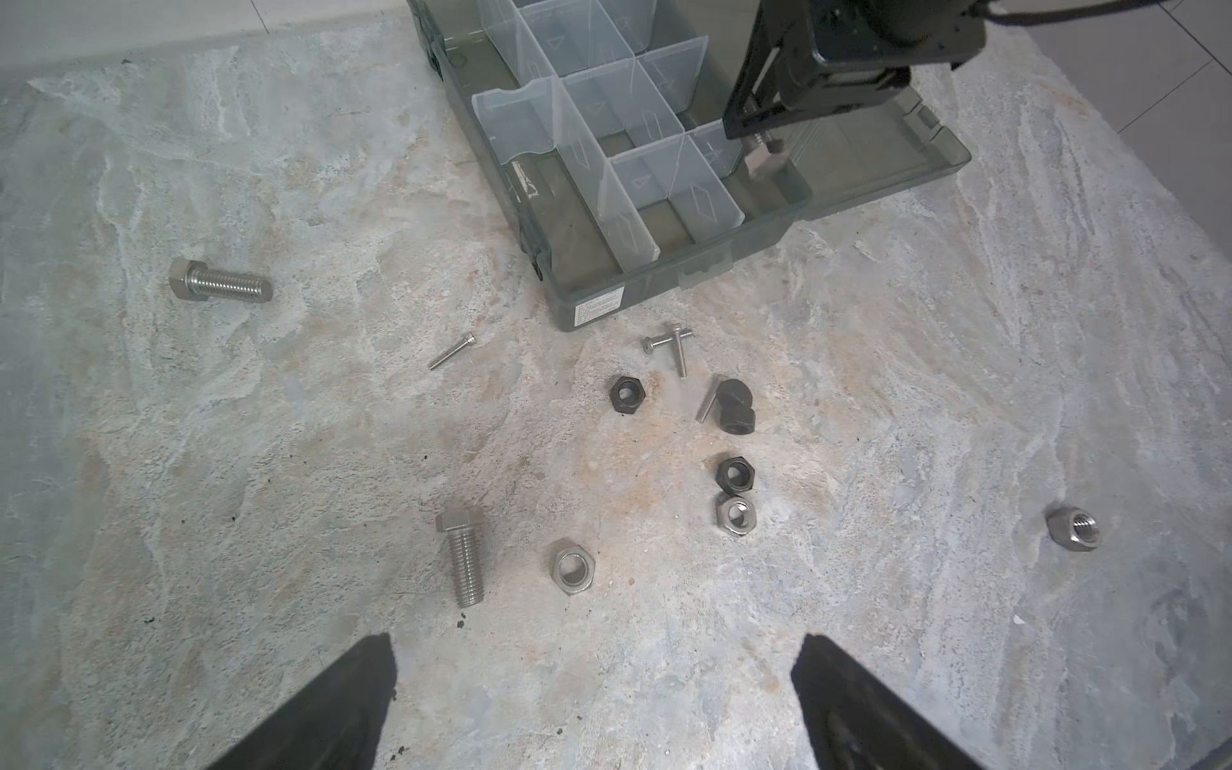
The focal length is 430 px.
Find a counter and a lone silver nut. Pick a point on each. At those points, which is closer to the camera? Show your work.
Counter: pixel (267, 467), depth ≈ 25.3 cm
Lone silver nut: pixel (1073, 527), depth ≈ 28.2 cm
Compare the depths: 25.3 < 28.2
Closer: counter
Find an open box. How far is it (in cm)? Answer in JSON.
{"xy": [666, 280], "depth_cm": 28.4}
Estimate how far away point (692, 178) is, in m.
0.299
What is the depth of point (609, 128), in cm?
34.6
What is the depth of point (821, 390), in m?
0.302
